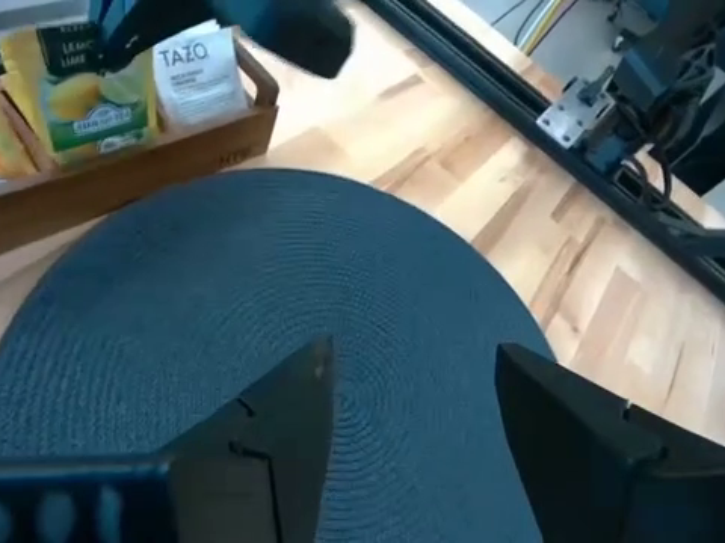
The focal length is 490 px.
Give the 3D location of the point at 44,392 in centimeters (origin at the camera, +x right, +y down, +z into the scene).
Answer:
(-16.5, 6.3, 25.6)

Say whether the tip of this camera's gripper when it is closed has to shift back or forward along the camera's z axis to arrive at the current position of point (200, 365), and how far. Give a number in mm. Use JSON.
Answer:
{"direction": "forward", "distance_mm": 183}

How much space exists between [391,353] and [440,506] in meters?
0.102

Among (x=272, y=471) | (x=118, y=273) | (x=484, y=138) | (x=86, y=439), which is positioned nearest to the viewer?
(x=272, y=471)

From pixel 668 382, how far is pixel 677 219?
0.684 ft

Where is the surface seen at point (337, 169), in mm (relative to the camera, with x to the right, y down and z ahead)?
(-21, -88, 427)

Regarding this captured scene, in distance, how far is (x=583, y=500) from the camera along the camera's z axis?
71 mm

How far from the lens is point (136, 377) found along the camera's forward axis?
0.276 m

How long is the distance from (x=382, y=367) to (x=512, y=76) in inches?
17.45

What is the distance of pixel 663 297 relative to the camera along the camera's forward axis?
50.0 centimetres

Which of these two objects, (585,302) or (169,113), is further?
(585,302)

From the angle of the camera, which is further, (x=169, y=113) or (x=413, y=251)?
(x=413, y=251)

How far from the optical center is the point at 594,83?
0.557m

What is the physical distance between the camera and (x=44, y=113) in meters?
0.273

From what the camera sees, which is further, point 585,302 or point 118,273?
point 585,302

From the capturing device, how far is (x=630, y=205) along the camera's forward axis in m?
0.544

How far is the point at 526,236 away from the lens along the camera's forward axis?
1.546 ft

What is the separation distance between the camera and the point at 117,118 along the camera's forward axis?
29.7cm

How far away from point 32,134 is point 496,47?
56.4cm

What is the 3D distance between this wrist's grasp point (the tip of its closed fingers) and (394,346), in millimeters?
241

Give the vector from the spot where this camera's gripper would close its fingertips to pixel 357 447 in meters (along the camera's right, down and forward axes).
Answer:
(-0.017, 0.088, 0.189)

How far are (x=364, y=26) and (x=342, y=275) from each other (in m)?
0.356

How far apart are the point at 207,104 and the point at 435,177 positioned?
0.219 meters

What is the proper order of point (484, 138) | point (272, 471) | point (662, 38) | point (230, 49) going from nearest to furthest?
point (272, 471) → point (230, 49) → point (662, 38) → point (484, 138)

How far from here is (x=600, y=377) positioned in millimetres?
406

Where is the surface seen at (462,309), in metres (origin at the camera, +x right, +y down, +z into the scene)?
(0.080, 0.031, 0.387)

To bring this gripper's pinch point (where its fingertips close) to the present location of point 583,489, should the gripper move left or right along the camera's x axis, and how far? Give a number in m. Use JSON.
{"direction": "right", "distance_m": 0.019}
